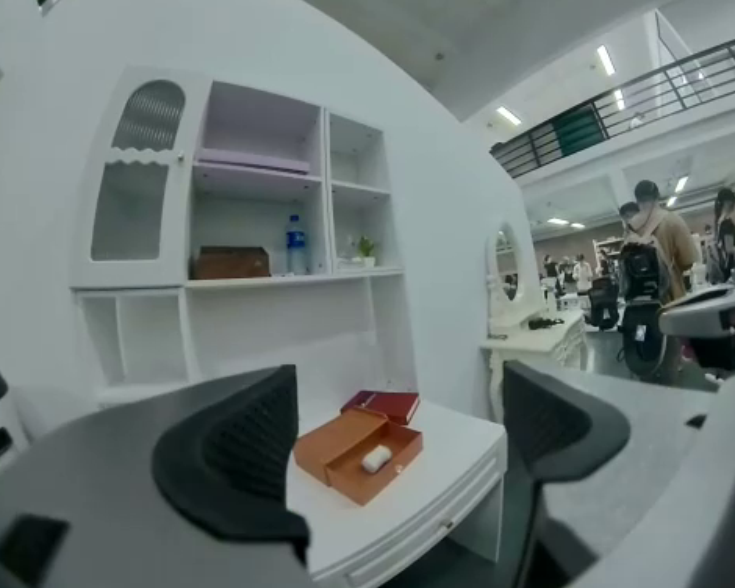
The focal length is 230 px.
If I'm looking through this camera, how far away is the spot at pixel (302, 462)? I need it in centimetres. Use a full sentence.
The spot at pixel (302, 462) lies at roughly 55.5 centimetres from the camera.
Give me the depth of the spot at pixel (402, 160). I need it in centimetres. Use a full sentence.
The camera sees the spot at pixel (402, 160) at a depth of 119.6 centimetres.
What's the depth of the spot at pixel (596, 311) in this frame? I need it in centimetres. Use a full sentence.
In this image, the depth of the spot at pixel (596, 311) is roughly 267.5 centimetres.
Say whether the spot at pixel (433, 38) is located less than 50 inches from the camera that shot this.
no
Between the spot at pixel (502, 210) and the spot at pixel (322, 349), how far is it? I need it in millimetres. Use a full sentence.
The distance separating the spot at pixel (322, 349) and the spot at pixel (502, 210) is roughly 1817 millimetres.
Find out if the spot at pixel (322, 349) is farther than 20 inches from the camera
yes
